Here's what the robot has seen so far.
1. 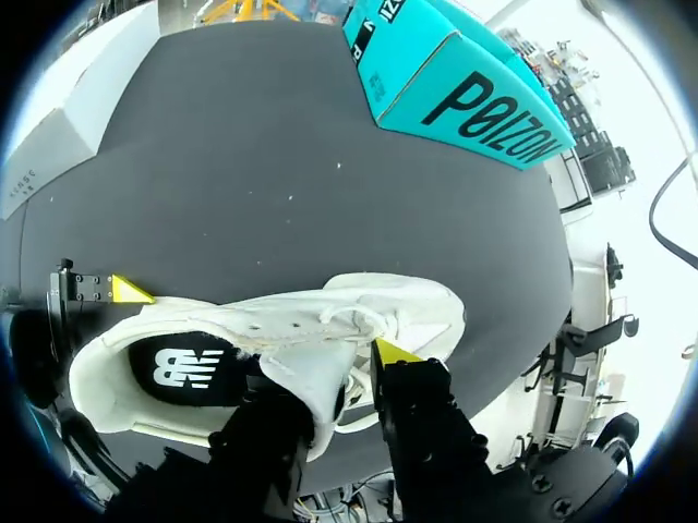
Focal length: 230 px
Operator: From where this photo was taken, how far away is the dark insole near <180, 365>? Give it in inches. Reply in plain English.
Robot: Maybe 4.4 in.
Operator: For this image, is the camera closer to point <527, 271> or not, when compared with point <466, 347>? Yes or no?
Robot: No.
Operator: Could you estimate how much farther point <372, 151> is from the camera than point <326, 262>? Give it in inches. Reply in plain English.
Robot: by 1.5 in
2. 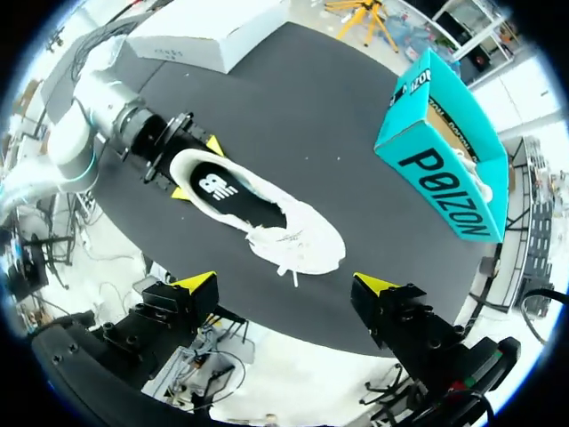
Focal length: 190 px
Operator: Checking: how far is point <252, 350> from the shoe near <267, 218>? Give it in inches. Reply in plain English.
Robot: Looks like 37.7 in.
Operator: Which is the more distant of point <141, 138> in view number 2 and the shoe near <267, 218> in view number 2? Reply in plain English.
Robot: That would be the shoe near <267, 218> in view number 2.
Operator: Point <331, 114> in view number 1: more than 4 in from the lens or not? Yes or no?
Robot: Yes.
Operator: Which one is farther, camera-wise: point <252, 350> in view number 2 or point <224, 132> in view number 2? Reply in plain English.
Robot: Point <252, 350> in view number 2, it's more distant.
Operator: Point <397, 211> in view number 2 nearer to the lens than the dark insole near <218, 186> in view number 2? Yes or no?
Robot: No.
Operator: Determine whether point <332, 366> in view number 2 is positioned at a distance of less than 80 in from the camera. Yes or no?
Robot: Yes.
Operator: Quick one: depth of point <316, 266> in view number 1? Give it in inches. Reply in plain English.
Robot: About 7.8 in.
